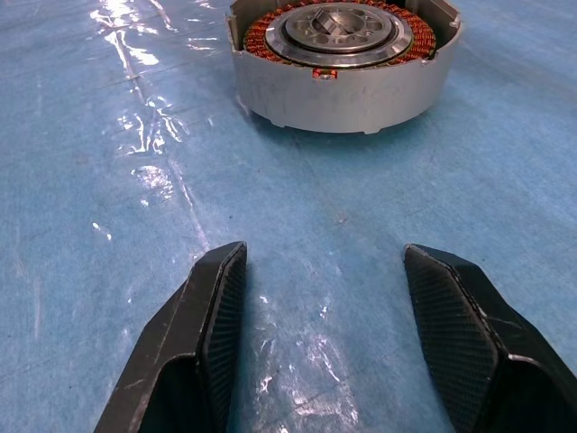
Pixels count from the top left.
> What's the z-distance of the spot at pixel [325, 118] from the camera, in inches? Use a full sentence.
The camera is separated from the spot at pixel [325, 118] by 4.9 in.
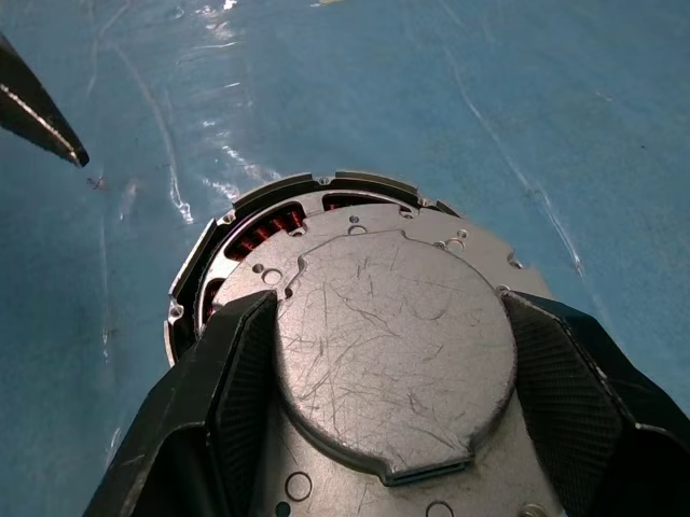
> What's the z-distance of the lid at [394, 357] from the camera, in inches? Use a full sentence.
The camera is separated from the lid at [394, 357] by 3.4 in.
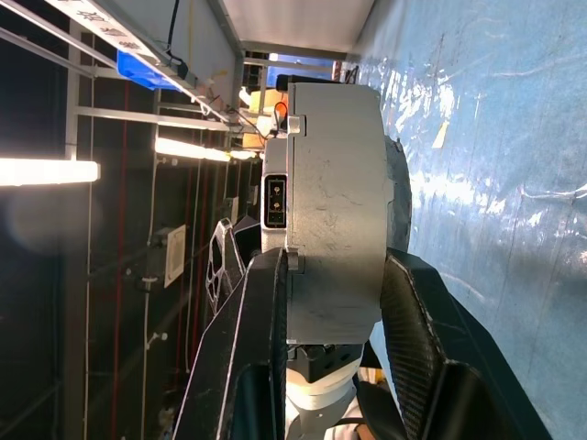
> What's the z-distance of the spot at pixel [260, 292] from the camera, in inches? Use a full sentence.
The camera is separated from the spot at pixel [260, 292] by 2.9 in.
